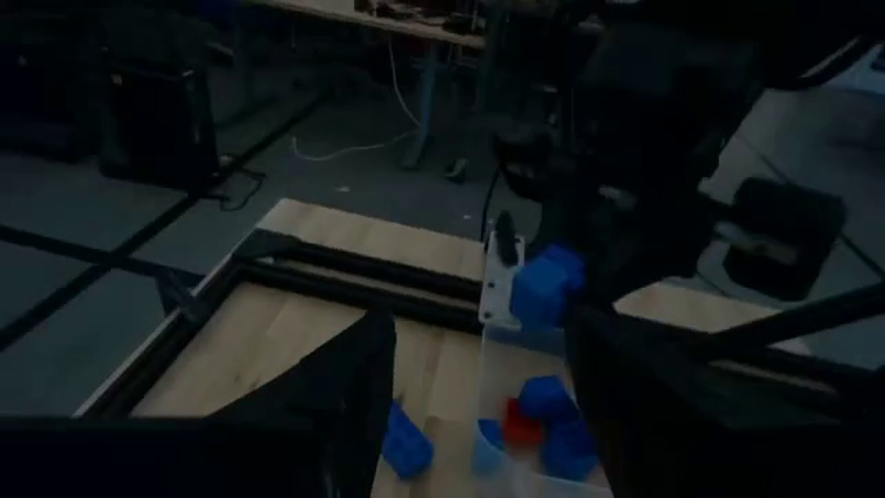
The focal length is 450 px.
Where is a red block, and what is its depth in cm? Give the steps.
Location: (523, 433)
Endpoints: (504, 421), (539, 421)
Span in the image = 539 - 504 = 35 px
Real span ≈ 3.2 cm
Depth = focal length · real span / span in the image = 450 · 3.2 / 35 = 41.1 cm
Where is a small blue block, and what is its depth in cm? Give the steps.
Location: (545, 400)
Endpoints: (520, 406), (564, 390)
Span in the image = √((564 - 520)² + (406 - 390)²) = 47 px
Real span ≈ 4.1 cm
Depth = focal length · real span / span in the image = 450 · 4.1 / 47 = 39.3 cm
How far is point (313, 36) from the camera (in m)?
3.250
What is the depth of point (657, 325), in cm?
54.9
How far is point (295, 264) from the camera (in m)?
0.555
